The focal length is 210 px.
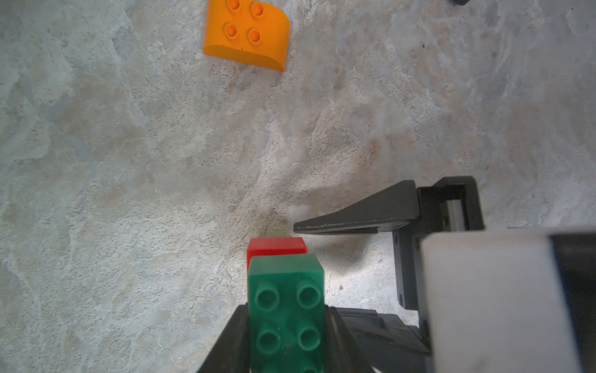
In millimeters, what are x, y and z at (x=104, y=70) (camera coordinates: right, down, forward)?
(-131, -83, 147)

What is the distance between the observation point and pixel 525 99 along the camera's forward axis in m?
0.190

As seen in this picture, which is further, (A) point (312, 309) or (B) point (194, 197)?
(B) point (194, 197)

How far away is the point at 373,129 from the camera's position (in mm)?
176

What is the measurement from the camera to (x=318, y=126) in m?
0.170

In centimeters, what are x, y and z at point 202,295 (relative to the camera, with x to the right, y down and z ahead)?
(-7.5, 7.9, 17.9)

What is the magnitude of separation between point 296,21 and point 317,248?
0.171 meters

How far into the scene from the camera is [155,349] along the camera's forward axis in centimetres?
18.0

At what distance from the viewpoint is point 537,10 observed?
0.180m

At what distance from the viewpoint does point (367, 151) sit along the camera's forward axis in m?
0.178

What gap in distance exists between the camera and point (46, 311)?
0.543ft

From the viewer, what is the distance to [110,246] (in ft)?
0.542

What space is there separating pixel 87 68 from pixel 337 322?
0.703ft

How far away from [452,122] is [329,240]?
147 millimetres

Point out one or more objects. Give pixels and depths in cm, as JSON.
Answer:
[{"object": "orange brick", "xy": [246, 35], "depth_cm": 14.3}, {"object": "dark green brick", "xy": [285, 281], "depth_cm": 7.7}]

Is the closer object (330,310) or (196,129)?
(330,310)

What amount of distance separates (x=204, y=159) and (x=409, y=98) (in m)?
0.178

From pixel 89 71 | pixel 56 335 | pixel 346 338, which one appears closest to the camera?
pixel 346 338
